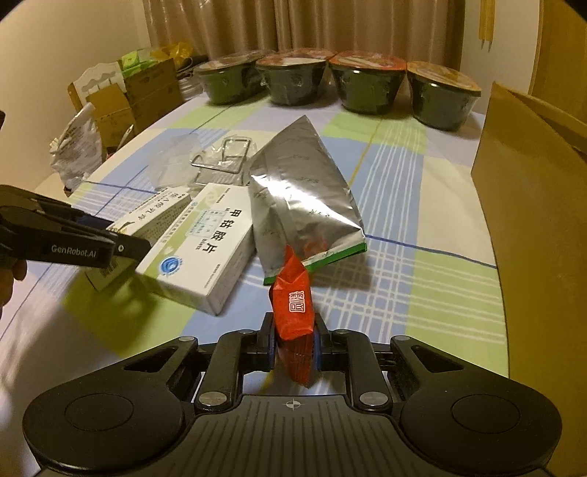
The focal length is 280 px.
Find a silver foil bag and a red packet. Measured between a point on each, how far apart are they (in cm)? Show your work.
Silver foil bag: pixel (302, 201), depth ≈ 19.1 cm
Red packet: pixel (290, 295), depth ≈ 13.0 cm
Offset in the image plane ≈ 5.7 cm
Depth offset = 19.1 - 13.0 = 6.1 cm
Straight-line distance = √(offset in the image plane² + depth offset²) = √(5.7² + 6.1²) = 8.3 cm
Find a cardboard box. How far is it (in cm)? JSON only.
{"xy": [153, 95], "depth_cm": 96.4}
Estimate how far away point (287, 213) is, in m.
0.192
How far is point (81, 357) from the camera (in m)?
0.163
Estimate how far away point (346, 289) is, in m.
0.196
